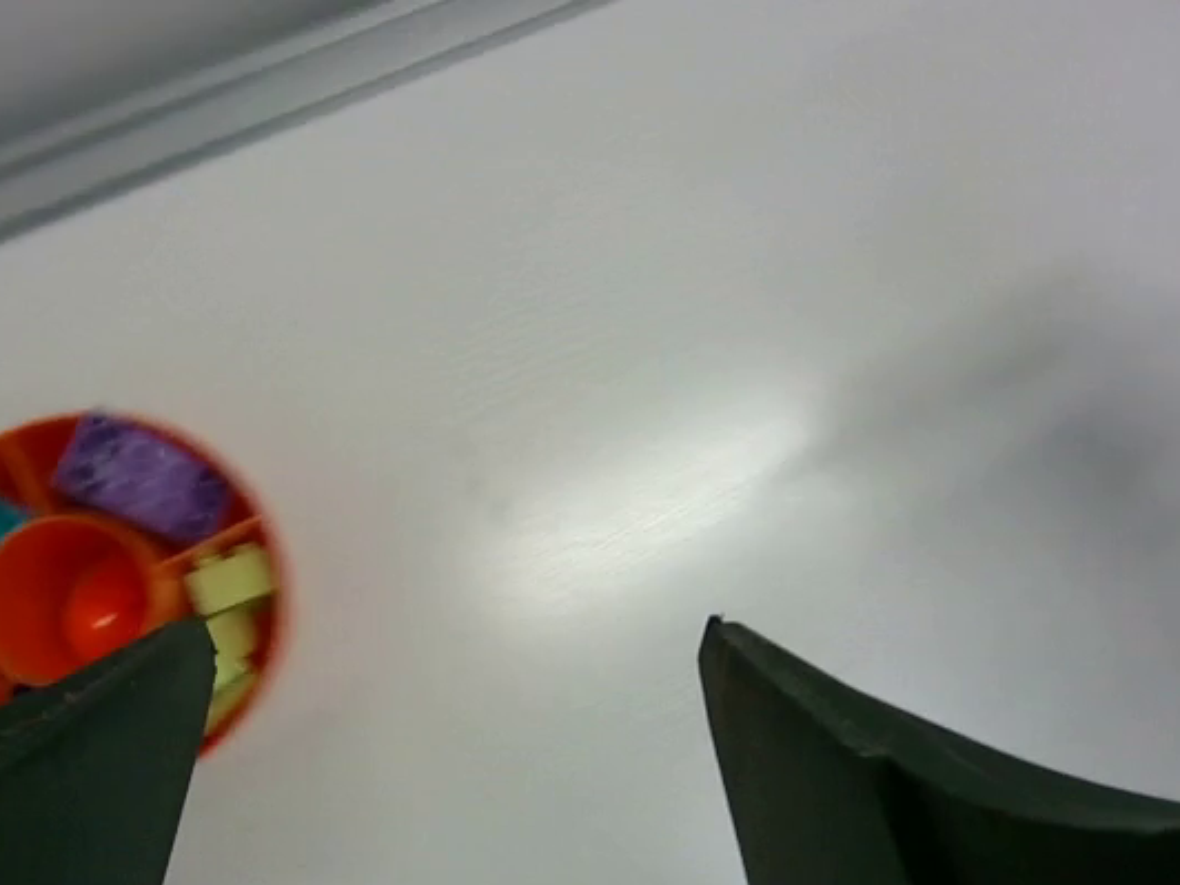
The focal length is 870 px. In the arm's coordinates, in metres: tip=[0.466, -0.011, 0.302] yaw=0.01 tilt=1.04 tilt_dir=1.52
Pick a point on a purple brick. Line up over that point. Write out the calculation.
Purple brick: pixel (120, 466)
Where the gripper would land: (417, 666)
Error right in the image: about -0.116 m
Error up in the image: about 0.074 m
Image right, in the arm's axes = (cos(yaw), sin(yaw)) = (cos(0.01), sin(0.01)) = (1.000, 0.010)
Image up, in the arm's axes = (-sin(yaw), cos(yaw)) = (-0.010, 1.000)
Move = error right * image right + error up * image up = -0.116 * (1.000, 0.010) + 0.074 * (-0.010, 1.000) = (-0.117, 0.073) m
Target = tip + move = (0.466, -0.011) + (-0.117, 0.073) = (0.349, 0.062) m
Length of the move = sqrt((-0.117)^2 + 0.073^2) = 0.138 m
Lined up before moving (within 0.02 m)? 0.138 >= 0.02, so no
